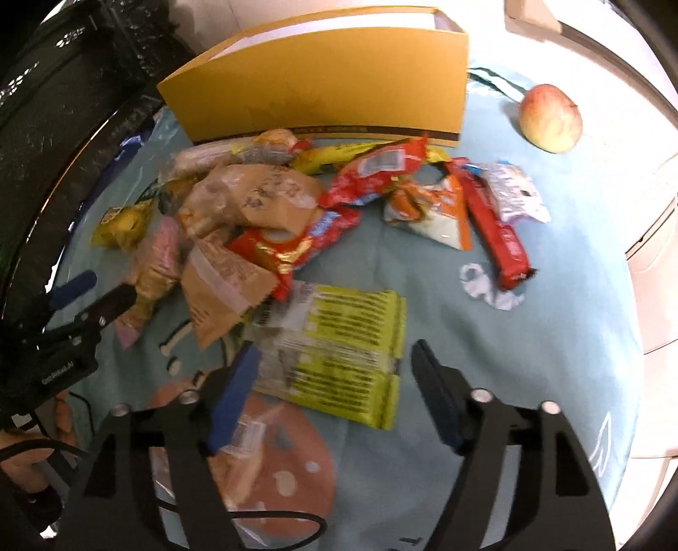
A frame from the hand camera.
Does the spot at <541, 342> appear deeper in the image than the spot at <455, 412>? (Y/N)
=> Y
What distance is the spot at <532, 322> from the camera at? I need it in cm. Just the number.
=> 12.9
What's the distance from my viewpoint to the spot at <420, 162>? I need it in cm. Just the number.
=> 14.5
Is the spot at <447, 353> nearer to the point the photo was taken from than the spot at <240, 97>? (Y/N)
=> Y
